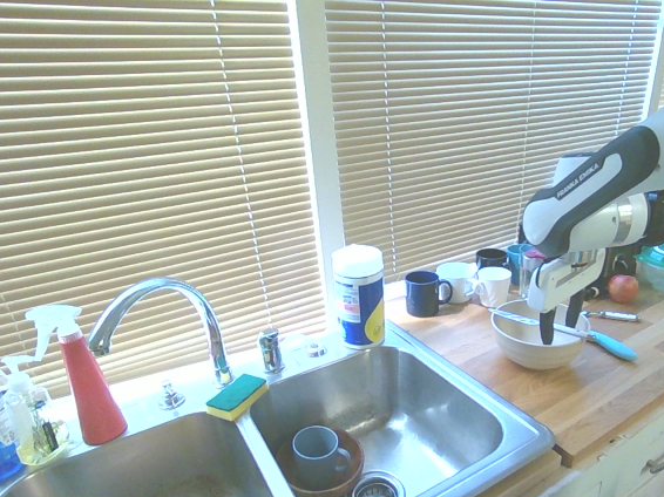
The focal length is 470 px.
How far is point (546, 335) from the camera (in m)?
0.858
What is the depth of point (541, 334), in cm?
86.6
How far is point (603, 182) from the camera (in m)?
0.545
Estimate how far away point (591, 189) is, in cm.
56.4
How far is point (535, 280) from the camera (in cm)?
77.3
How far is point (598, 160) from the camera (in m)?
0.548
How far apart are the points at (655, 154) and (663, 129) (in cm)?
2.5
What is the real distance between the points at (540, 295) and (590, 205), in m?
0.240
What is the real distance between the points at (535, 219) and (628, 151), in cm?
17.2
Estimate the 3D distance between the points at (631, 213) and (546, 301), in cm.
19.7
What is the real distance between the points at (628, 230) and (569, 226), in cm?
10.8
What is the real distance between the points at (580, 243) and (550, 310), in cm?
19.0
